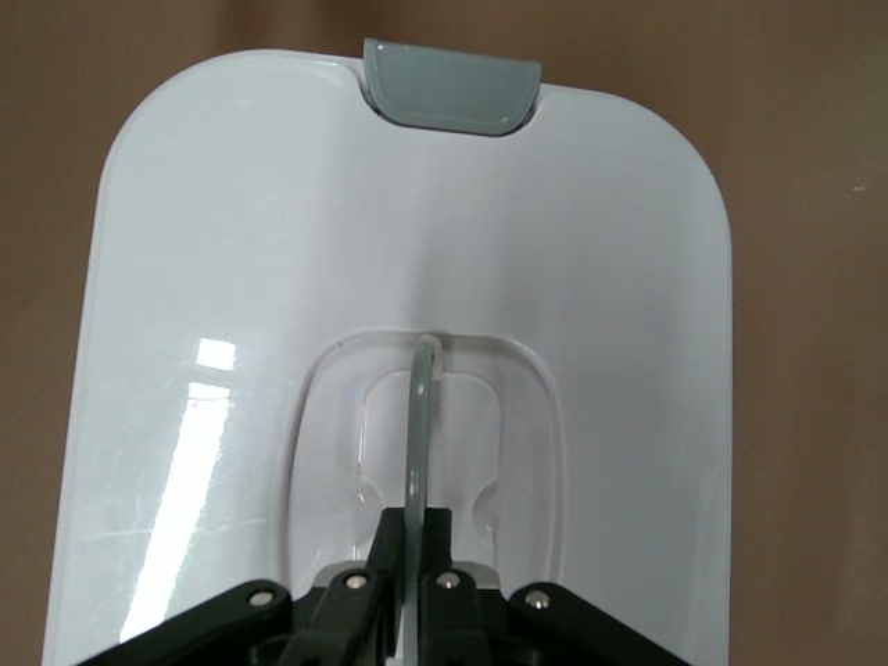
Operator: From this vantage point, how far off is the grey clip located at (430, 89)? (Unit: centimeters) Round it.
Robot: 19
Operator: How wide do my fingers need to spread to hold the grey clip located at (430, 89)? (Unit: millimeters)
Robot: 26
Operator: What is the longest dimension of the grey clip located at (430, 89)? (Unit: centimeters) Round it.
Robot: 6
